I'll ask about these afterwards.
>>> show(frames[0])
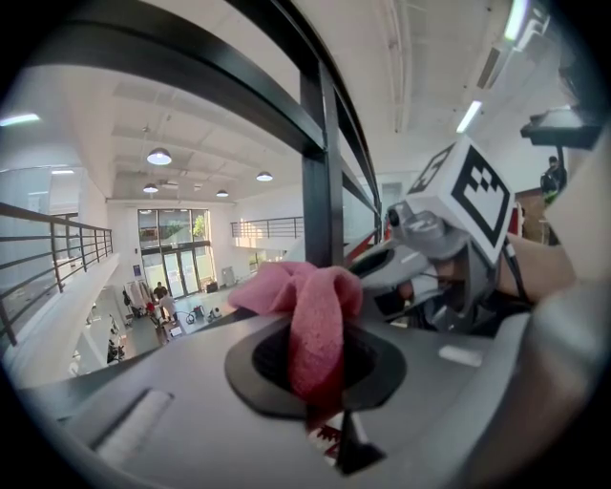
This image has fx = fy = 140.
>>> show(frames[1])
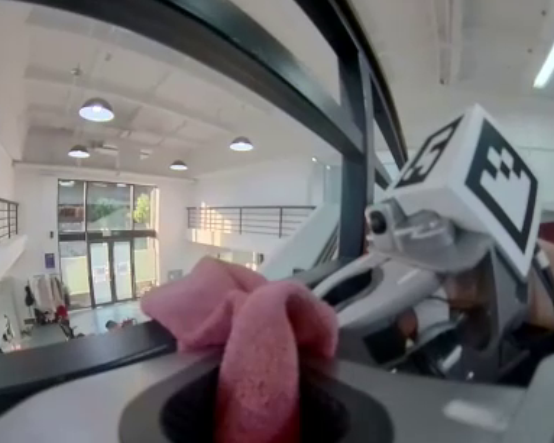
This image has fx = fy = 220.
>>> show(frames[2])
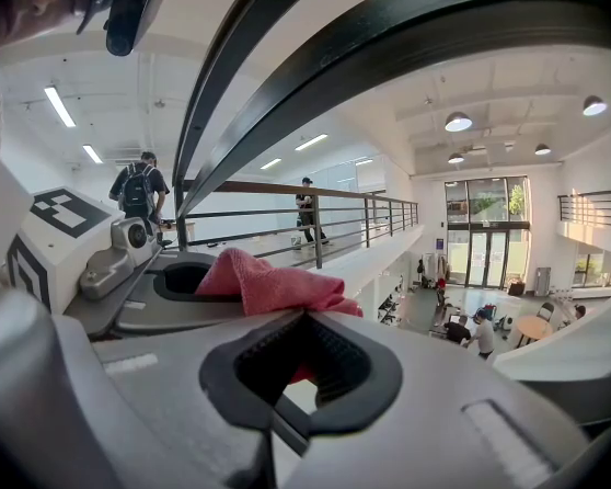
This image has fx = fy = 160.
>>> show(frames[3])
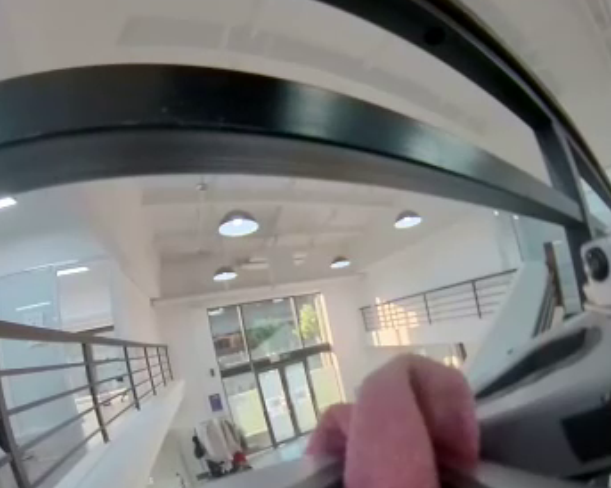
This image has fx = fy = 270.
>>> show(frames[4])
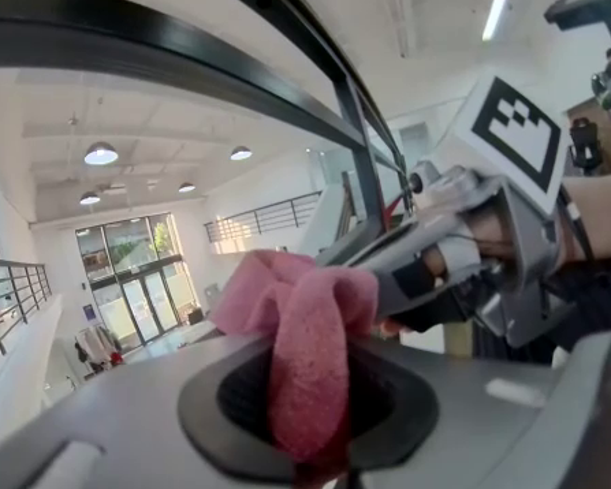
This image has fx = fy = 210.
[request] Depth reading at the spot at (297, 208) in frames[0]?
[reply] 5.51 meters.
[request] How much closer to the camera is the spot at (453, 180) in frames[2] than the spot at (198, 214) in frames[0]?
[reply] 1.36 meters.
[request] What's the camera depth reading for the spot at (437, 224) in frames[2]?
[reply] 5.42 meters.
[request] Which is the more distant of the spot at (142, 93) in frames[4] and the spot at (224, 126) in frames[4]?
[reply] The spot at (224, 126) in frames[4].
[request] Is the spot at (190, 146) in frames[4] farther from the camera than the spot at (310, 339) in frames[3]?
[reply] No.
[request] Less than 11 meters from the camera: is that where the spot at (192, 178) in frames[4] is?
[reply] Yes.
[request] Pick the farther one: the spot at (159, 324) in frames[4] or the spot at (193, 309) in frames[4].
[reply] The spot at (193, 309) in frames[4].
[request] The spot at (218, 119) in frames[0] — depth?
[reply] 2.59 meters.
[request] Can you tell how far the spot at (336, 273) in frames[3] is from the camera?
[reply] 7.84 meters.
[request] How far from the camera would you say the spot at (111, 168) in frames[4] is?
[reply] 4.11 meters.
